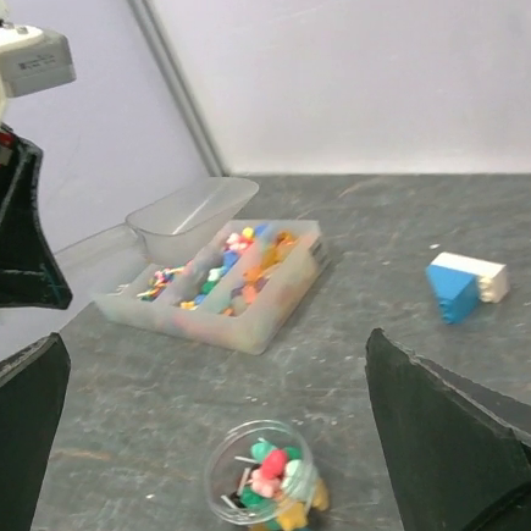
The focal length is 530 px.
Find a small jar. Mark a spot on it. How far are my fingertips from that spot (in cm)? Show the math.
Where the fingertips would meet: pixel (215, 345), depth ≈ 15.0 cm
Small jar: pixel (264, 485), depth ≈ 39.7 cm
Ahead = object depth − fingertip depth = 39.7 − 15.0 = 24.7 cm
Right of the fingertips ≈ 3.4 cm
Down from the fingertips ≈ 13.3 cm
Straight-line distance = √(ahead² + right² + down²) = √(24.7² + 3.4² + 13.3²) = 28.3 cm
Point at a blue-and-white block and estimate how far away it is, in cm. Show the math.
Position in the image: (454, 287)
Edge pixels: (447, 268), (466, 317)
Size in pixels = √((466 − 447)² + (317 − 268)²) = 53 px
Real size ≈ 4.8 cm
Depth = focal length × real size ÷ size in pixels = 530 × 4.8 ÷ 53 = 48.0 cm
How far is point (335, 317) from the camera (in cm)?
56.3
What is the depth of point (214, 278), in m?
0.687
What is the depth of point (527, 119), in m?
0.612
